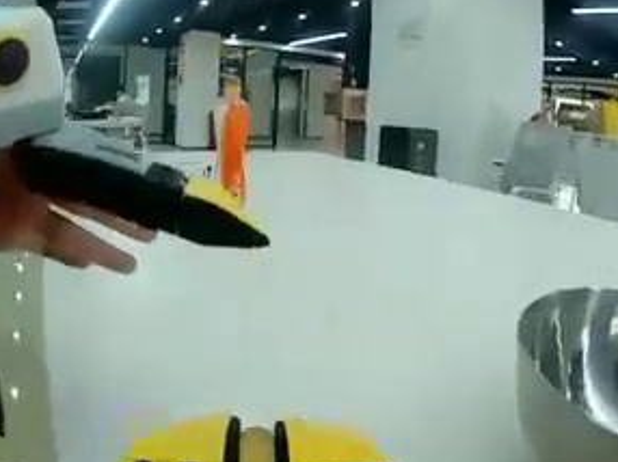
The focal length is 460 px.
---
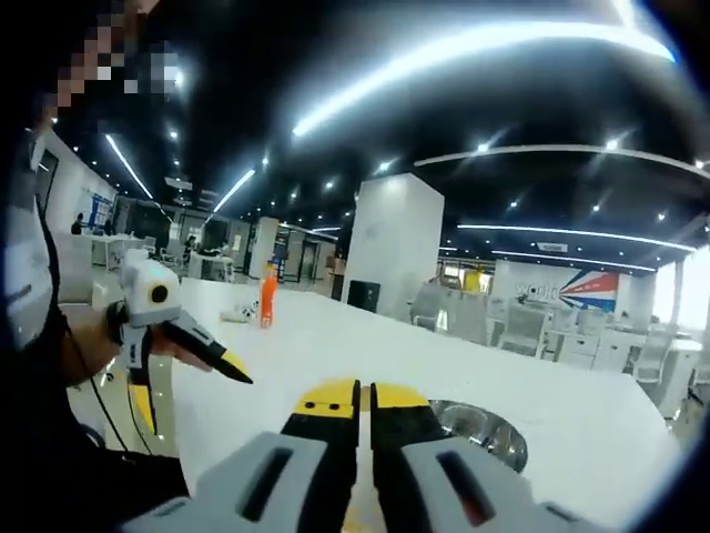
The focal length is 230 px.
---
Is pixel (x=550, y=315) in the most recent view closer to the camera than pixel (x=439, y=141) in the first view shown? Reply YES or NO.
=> YES
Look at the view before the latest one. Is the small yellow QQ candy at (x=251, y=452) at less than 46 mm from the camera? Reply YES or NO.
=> NO
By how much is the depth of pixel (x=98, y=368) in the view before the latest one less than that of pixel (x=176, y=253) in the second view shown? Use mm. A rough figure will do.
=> 4309 mm
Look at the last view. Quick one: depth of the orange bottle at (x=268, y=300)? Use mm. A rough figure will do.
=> Roughly 796 mm
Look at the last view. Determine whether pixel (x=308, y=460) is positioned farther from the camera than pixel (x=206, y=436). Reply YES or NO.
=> NO
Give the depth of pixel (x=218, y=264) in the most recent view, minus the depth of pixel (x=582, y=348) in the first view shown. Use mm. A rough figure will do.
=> 4911 mm
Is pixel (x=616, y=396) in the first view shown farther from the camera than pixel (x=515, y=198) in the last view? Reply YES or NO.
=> NO
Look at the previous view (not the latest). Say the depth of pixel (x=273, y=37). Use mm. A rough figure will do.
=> Roughly 5751 mm
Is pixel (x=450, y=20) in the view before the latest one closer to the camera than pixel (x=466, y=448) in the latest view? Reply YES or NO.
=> NO
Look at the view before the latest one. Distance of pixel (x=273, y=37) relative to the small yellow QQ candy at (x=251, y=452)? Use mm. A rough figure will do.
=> Roughly 6258 mm
